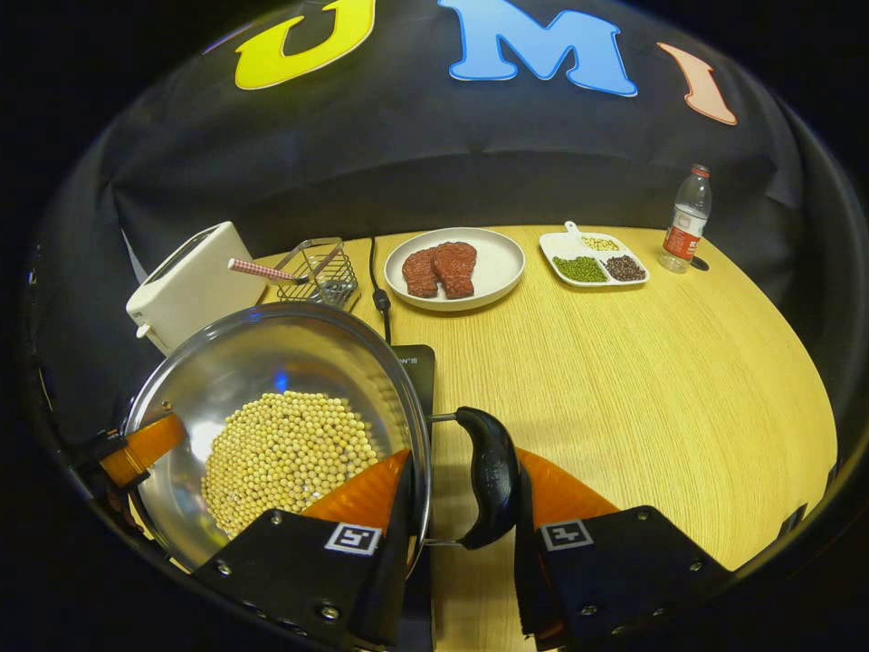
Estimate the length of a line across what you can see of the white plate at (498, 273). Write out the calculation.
Actual span ≈ 20.7 cm
Edge pixels: (384, 269), (523, 269)
Span in pixels = 523 - 384 = 139 px
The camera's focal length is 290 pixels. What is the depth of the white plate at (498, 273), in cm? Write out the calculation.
Depth = focal length × actual span / span in pixels = 290 × 20.7 / 139 = 43.2 cm
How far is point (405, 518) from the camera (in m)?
0.080
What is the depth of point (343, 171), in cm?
43.0
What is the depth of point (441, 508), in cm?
20.9
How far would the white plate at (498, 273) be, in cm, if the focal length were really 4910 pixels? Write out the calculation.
Depth = focal length × actual span / span in pixels = 4910 × 20.7 / 139 = 731.2 cm
